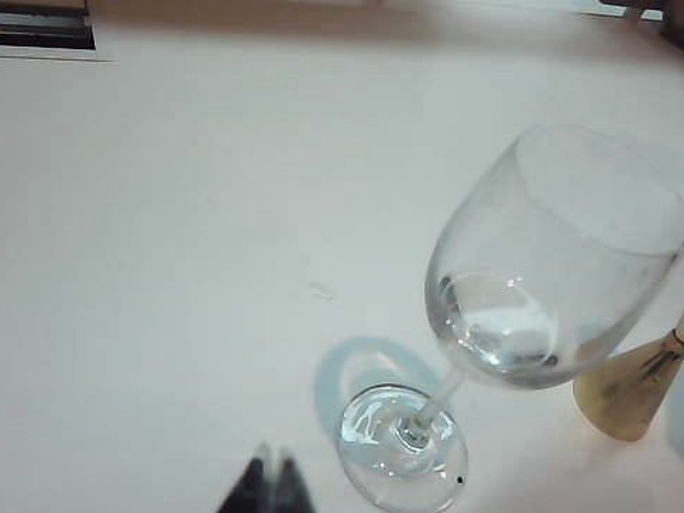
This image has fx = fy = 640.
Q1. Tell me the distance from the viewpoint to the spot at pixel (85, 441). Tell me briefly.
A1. It's roughly 31.3 cm from the lens.

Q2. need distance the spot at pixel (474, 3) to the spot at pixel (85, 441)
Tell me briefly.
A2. Roughly 67.9 cm in a straight line.

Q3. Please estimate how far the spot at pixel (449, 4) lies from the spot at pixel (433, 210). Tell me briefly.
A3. Straight line: 37.2 cm.

